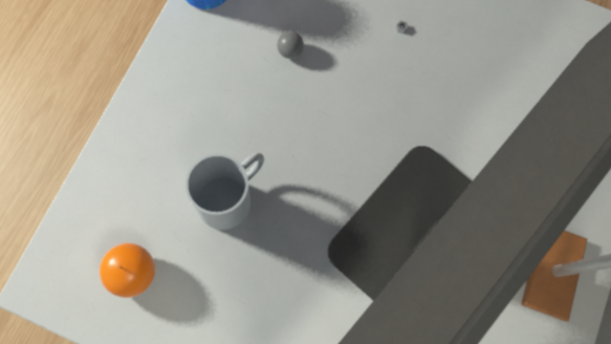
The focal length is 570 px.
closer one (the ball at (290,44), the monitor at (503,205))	the monitor
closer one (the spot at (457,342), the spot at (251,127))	the spot at (457,342)
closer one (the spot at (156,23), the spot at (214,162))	the spot at (214,162)
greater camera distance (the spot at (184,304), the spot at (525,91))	the spot at (525,91)
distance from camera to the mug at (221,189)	79.3 centimetres
